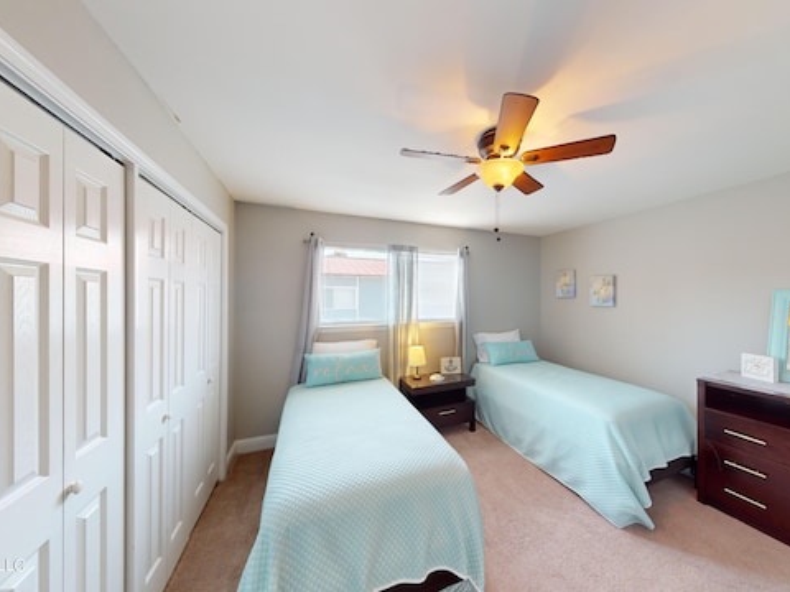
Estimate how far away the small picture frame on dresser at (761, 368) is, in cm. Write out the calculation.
Edges: (740, 365), (778, 370)
True size ≈ 27.3 cm
Size in pixels = √((778 - 740)² + (370 - 365)²) = 38 px
Focal length ≈ 310 px
Depth = focal length × true size / size in pixels = 310 × 27.3 / 38 = 222.7 cm
